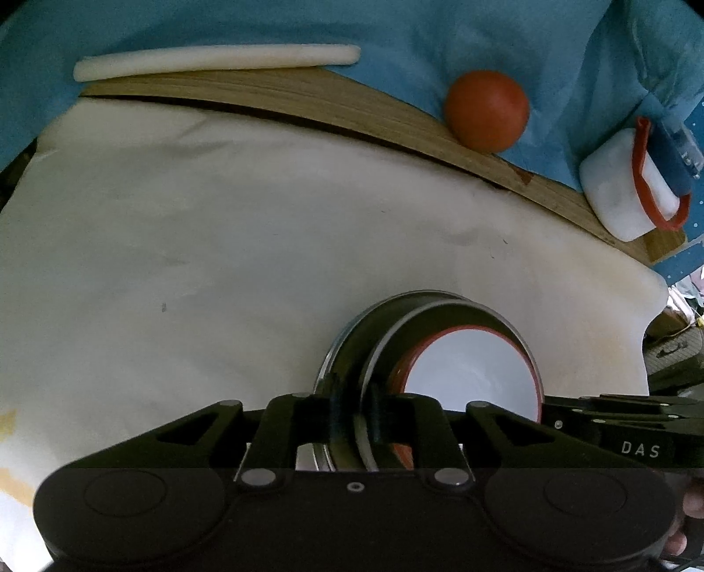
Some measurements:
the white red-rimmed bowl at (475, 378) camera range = 16 cm.
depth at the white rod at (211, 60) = 17 cm.
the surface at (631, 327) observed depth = 32 cm.
